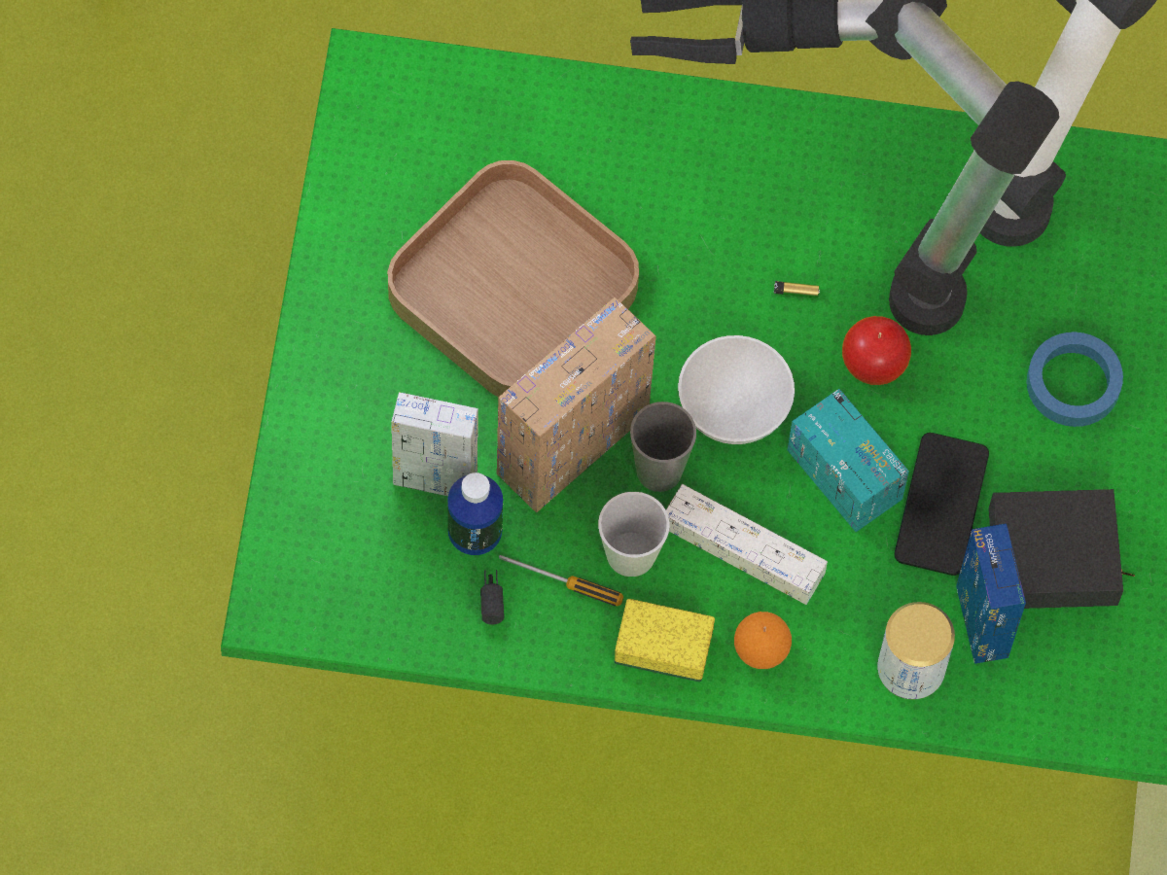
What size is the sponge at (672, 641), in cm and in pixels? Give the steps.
Actual span ≈ 9.8 cm
Edges: (620, 630), (708, 650)
Span in pixels = sqrt((708 - 620)^2 + (650 - 630)^2) = 90 px
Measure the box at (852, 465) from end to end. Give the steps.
Actual span ≈ 14.0 cm
Edges: (807, 411), (888, 508)
Span in pixels = sqrt((888 - 807)^2 + (508 - 411)^2) = 126 px
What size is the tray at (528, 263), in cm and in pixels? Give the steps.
Actual span ≈ 23.6 cm
Edges: (441, 351), (583, 209)
Span in pixels = sqrt((583 - 441)^2 + (351 - 209)^2) = 201 px
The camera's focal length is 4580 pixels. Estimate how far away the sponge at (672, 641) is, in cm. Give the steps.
Distance from the camera = focal length * actual span / span in pixels = 4580 * 9.8 / 90 = 498.7 cm
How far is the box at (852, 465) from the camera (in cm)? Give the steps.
Distance from the camera = focal length * actual span / span in pixels = 4580 * 14.0 / 126 = 508.9 cm
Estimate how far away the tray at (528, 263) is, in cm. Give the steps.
Distance from the camera = focal length * actual span / span in pixels = 4580 * 23.6 / 201 = 537.8 cm
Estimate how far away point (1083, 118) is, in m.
6.249
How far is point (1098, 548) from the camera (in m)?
5.011
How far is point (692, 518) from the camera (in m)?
5.023
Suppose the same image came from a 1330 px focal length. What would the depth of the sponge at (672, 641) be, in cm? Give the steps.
Distance from the camera = focal length * actual span / span in pixels = 1330 * 9.8 / 90 = 144.8 cm
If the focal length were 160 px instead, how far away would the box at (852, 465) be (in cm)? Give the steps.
Distance from the camera = focal length * actual span / span in pixels = 160 * 14.0 / 126 = 17.8 cm
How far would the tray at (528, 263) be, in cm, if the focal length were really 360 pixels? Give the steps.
Distance from the camera = focal length * actual span / span in pixels = 360 * 23.6 / 201 = 42.3 cm
